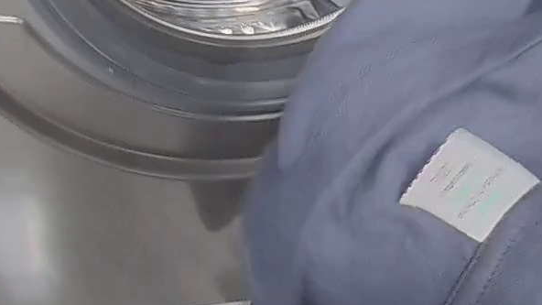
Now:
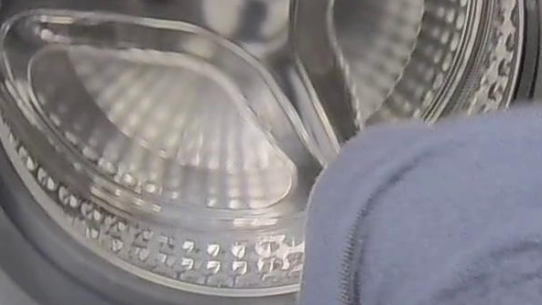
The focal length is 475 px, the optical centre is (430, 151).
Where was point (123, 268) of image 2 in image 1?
[150, 21]
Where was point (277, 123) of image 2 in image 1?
out of view
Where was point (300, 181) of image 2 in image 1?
out of view
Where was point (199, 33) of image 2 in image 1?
out of view
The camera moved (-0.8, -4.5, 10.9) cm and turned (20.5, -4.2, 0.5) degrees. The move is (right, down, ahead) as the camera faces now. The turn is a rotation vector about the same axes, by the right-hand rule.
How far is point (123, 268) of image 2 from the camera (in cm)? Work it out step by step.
In image 1: (150, 21)
Lens distortion: too large to triangulate
Estimated depth ~ 24.6 cm
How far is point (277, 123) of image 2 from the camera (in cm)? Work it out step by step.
In image 1: out of view, so can't triangulate
Estimated depth ~ 47.4 cm
